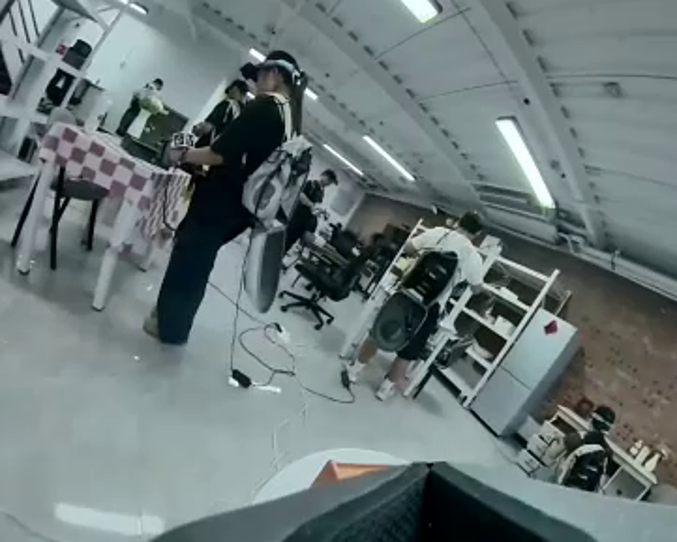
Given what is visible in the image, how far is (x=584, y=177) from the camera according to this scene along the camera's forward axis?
2249 millimetres

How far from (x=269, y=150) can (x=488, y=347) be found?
135.42 inches

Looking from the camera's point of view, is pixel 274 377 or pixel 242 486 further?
pixel 274 377

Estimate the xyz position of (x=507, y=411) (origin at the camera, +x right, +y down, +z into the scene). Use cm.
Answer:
(181.0, 154.6, 248.3)

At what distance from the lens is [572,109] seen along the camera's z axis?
1800mm

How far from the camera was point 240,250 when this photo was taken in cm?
425.3

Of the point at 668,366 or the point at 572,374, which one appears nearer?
the point at 668,366

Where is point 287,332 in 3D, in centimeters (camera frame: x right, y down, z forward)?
(-45.6, 53.1, 252.7)

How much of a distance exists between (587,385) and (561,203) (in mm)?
2445

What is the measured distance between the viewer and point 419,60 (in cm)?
280.7

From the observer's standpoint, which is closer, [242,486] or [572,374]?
[242,486]

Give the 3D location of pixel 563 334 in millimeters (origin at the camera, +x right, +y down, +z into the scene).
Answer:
(2381, 624, 2347)

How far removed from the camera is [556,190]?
291.1 cm

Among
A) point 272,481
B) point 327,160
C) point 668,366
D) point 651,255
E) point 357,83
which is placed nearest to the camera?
point 272,481

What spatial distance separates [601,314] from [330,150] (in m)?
5.31

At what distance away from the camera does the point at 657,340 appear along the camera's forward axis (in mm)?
1789

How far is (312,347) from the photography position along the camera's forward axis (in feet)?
8.29

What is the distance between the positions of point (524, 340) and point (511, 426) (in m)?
1.05

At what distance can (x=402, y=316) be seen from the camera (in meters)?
2.02

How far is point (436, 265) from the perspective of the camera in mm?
1956

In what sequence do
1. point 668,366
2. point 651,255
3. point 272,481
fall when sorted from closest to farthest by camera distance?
point 272,481, point 668,366, point 651,255

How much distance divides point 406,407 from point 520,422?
5.511 feet

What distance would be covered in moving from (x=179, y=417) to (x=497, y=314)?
12.397ft
